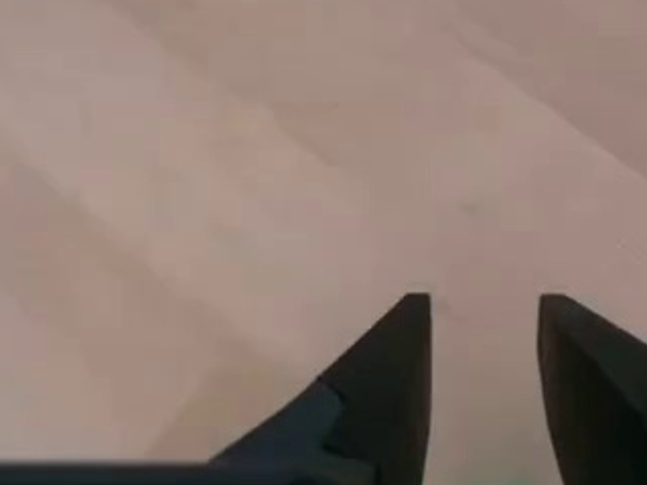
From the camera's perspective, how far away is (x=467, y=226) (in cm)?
16.0

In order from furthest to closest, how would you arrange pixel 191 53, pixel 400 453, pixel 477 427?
pixel 191 53 > pixel 477 427 > pixel 400 453

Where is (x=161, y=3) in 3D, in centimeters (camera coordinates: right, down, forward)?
(-4.2, -6.4, 18.1)

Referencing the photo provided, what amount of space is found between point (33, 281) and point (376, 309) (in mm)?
87

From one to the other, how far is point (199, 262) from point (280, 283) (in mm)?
21

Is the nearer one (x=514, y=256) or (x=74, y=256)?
(x=514, y=256)

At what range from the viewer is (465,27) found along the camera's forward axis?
0.165 metres

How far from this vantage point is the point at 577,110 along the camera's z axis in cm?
15.7

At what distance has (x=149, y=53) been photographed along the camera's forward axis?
7.11 inches

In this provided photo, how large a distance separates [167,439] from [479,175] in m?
0.100

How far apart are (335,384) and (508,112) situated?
11.0 cm

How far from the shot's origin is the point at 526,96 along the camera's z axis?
0.160 meters

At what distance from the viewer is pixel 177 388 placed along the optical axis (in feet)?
0.561

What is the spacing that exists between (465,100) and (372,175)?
0.031 metres

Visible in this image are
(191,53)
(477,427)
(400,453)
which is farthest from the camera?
(191,53)

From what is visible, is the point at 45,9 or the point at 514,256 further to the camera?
the point at 45,9

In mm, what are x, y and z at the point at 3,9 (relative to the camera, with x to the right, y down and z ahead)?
(-85, -63, 190)

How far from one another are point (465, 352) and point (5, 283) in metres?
0.117

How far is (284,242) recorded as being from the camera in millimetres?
169

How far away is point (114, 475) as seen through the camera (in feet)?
0.123

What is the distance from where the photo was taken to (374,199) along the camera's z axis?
0.166 meters

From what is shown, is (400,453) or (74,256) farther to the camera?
(74,256)

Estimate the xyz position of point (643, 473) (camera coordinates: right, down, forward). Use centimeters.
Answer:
(3.3, 2.4, 6.4)
